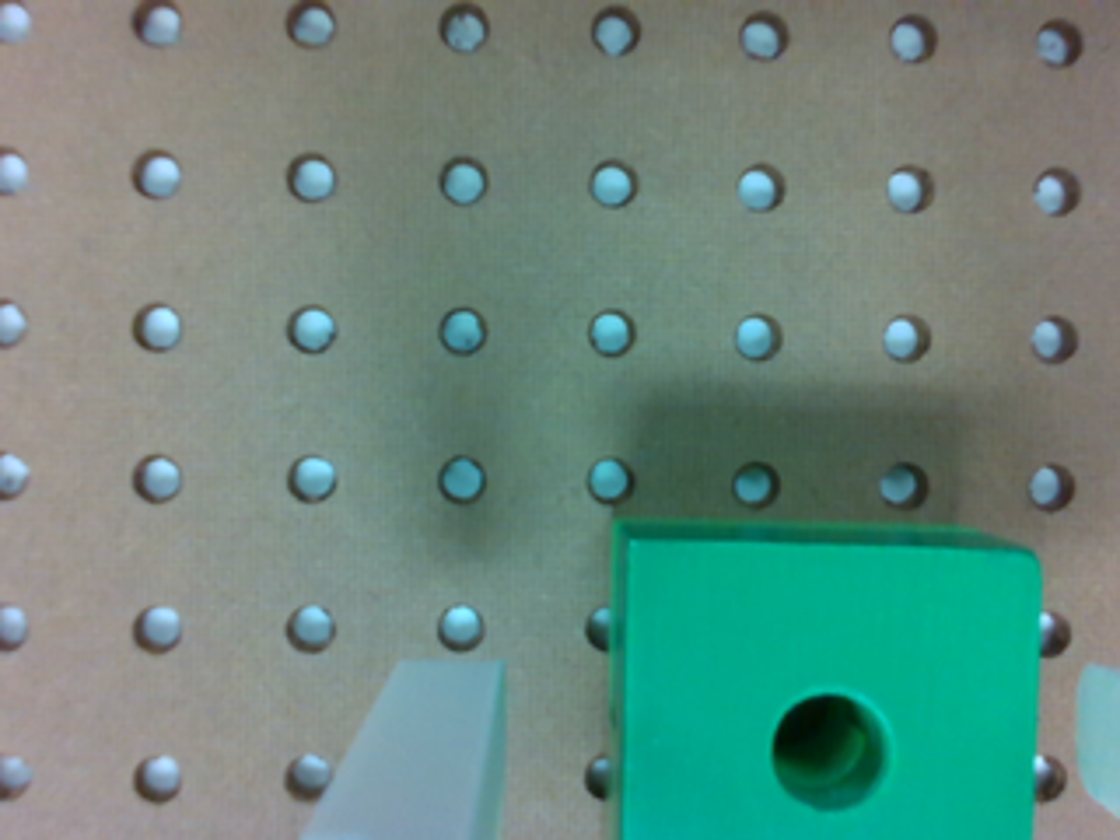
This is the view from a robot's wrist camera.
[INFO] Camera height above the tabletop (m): 0.182
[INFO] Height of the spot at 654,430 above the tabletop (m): 0.000
